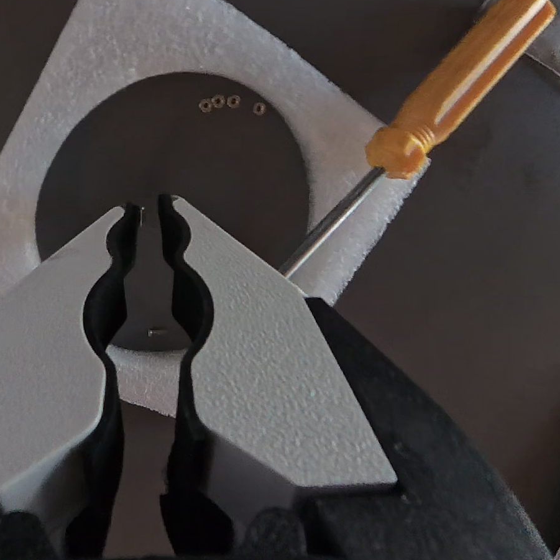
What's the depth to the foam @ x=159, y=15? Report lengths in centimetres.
12.5

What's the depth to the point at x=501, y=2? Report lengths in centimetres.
16.6

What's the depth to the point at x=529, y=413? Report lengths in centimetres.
25.3

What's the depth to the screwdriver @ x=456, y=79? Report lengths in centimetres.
15.7

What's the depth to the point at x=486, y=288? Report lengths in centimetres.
22.0

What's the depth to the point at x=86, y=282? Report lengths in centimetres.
9.4

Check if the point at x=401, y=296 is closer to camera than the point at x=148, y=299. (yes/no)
no

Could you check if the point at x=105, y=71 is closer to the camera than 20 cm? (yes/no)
yes

